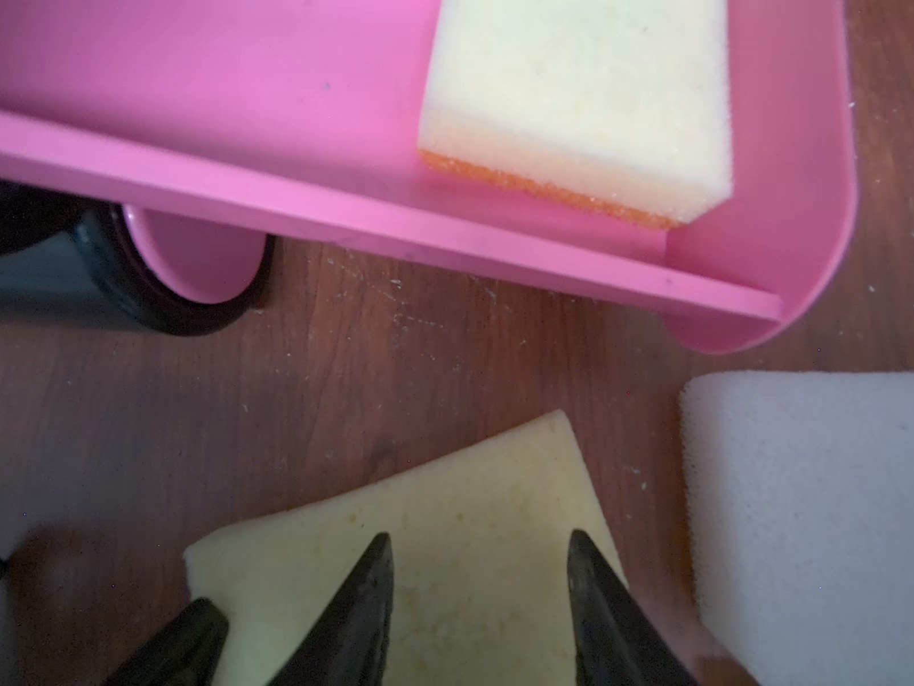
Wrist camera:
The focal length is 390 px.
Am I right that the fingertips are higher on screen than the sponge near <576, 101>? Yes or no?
No
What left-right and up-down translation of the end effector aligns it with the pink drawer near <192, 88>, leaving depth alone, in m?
0.063 to the left; 0.095 up
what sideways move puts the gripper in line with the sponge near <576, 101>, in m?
0.020 to the right
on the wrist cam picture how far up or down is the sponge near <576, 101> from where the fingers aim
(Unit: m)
0.093 up
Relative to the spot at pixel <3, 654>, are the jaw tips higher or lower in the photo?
Higher
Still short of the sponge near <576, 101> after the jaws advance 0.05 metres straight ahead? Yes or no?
No
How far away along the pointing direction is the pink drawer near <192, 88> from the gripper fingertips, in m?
0.033
